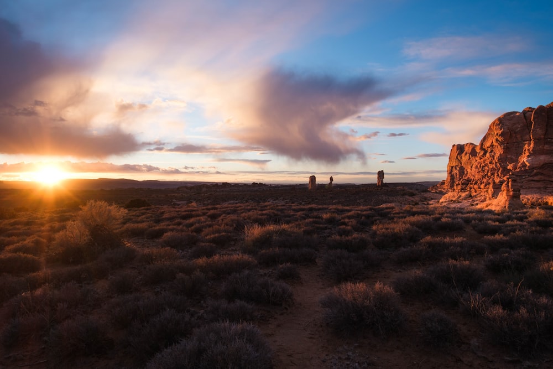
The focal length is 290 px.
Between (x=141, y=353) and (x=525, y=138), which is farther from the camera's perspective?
(x=525, y=138)

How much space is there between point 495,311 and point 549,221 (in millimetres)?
9372

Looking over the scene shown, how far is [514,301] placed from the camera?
4.31m

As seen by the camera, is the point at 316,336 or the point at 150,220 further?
the point at 150,220

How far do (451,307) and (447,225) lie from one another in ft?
22.7

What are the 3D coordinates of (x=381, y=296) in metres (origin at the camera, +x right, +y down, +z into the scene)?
(1.67, 1.79, 4.59)

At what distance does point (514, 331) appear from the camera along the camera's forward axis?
3756mm

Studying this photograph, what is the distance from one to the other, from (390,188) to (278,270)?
5826cm

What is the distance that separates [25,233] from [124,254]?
9102 millimetres

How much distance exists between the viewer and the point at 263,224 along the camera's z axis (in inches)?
546

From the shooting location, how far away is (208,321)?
182 inches

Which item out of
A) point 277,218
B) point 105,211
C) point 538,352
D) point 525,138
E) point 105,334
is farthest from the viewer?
point 525,138

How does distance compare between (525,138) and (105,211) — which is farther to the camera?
(525,138)

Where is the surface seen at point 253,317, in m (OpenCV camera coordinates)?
(-0.39, 2.26, 4.90)

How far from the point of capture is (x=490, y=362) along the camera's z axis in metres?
3.64

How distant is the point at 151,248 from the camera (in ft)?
32.2

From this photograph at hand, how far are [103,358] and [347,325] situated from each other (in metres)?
3.56

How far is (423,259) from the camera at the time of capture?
7.70 metres

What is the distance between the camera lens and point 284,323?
4.97m

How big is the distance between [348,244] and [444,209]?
10721 mm

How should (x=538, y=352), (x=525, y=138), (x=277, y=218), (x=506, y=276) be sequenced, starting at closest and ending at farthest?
(x=538, y=352) < (x=506, y=276) < (x=277, y=218) < (x=525, y=138)

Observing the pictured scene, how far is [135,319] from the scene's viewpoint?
14.9 feet

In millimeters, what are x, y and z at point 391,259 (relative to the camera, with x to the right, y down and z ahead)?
(3206, 2091, 7992)
